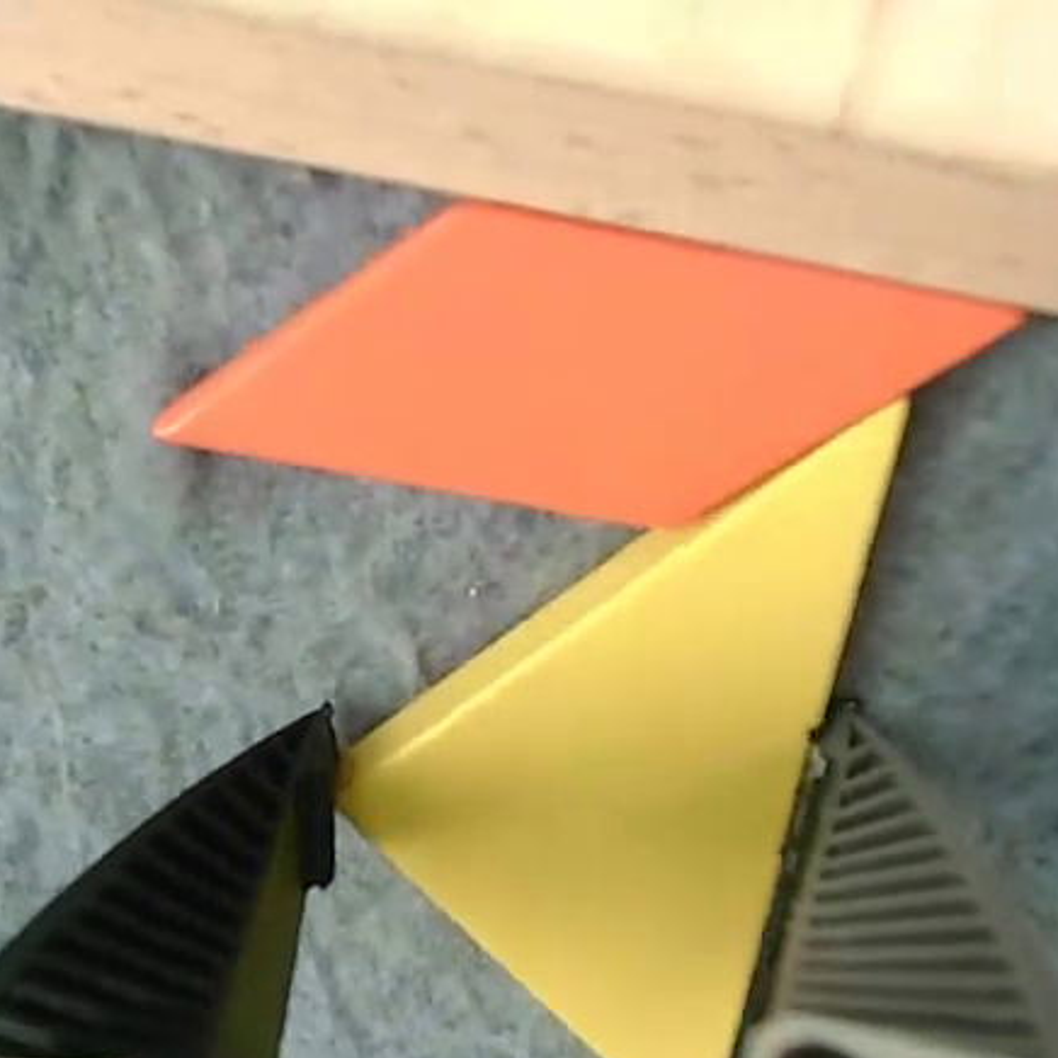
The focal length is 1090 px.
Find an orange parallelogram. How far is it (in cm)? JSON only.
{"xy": [559, 365], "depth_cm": 9.3}
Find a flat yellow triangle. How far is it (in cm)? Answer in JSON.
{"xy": [632, 804], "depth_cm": 11.4}
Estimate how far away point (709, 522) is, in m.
0.100
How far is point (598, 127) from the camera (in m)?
0.085
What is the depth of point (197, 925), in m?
0.093
